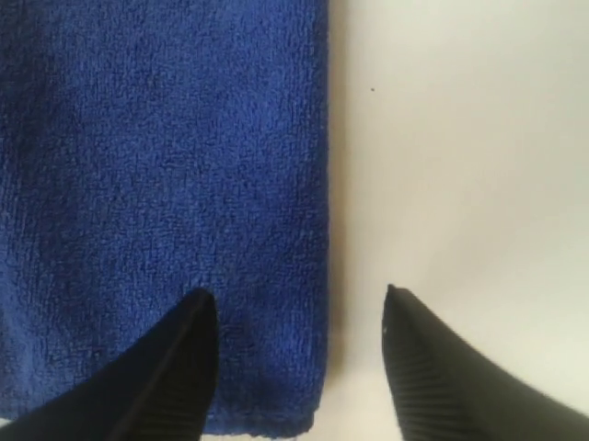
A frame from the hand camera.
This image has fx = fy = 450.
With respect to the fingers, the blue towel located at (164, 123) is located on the left.
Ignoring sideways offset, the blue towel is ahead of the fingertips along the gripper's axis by 3.1 cm.
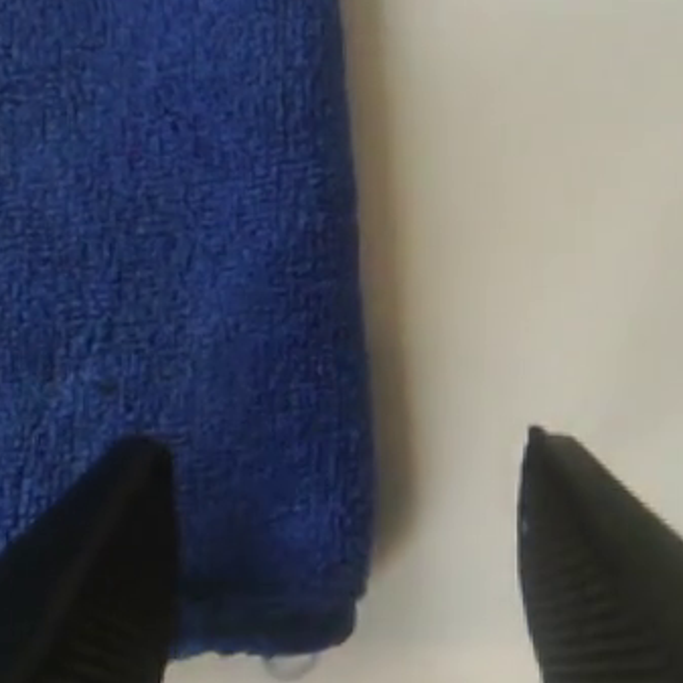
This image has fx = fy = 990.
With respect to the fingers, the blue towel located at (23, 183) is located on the left.
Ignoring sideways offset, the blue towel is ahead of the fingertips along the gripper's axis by 3.5 cm.
